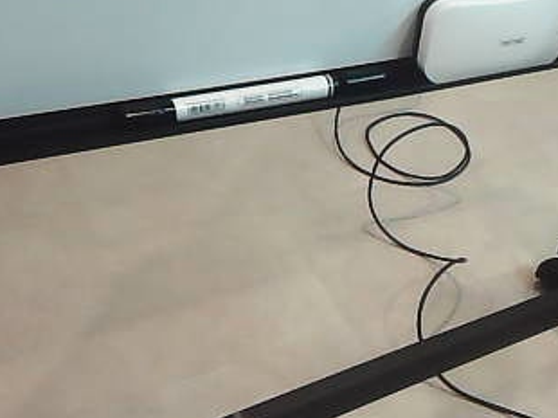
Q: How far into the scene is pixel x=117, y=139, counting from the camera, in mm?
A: 497 millimetres
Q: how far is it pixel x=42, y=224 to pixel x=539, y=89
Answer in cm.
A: 117.8 centimetres
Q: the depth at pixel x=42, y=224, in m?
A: 1.456 metres
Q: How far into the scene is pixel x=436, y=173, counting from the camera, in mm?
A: 1625 millimetres
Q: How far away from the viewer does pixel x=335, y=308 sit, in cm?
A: 133.0 centimetres
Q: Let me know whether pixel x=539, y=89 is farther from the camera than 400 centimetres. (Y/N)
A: N
